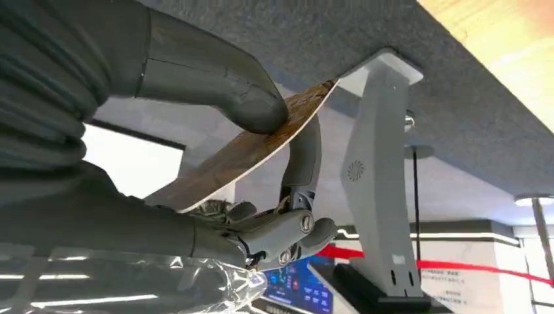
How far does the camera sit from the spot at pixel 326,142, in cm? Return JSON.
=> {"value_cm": 232}
